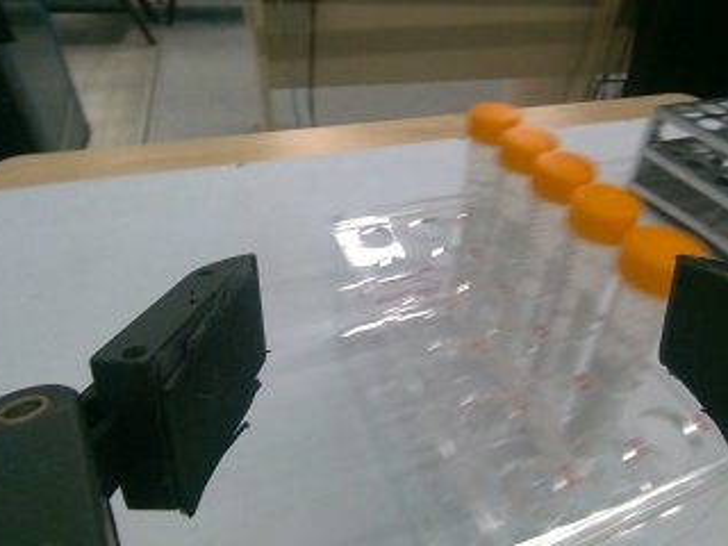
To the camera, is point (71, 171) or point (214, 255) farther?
point (71, 171)

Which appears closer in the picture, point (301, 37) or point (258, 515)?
point (258, 515)

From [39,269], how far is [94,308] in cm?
5.5

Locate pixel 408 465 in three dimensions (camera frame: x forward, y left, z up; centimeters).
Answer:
(20.5, -1.9, -8.0)

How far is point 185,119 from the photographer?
2194mm

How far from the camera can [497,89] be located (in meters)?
2.423

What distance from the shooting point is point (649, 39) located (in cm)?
125.7

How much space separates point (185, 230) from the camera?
0.336 meters

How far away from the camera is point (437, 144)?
1.459ft

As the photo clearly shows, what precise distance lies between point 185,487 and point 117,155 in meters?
0.455

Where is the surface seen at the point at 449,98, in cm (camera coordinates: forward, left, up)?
(234.1, -41.3, 83.5)

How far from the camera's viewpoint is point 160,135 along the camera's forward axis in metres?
2.067

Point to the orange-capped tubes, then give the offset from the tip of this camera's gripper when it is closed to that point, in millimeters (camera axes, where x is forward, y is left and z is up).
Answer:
[565, 296], offset (51, -47, -6)

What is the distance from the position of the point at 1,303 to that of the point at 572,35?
1.741 meters

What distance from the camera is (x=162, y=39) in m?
3.138

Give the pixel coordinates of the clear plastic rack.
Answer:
(465, 376)

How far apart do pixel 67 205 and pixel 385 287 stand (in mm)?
275

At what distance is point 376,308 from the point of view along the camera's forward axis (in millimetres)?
181

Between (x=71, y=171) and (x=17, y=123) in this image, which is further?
(x=17, y=123)
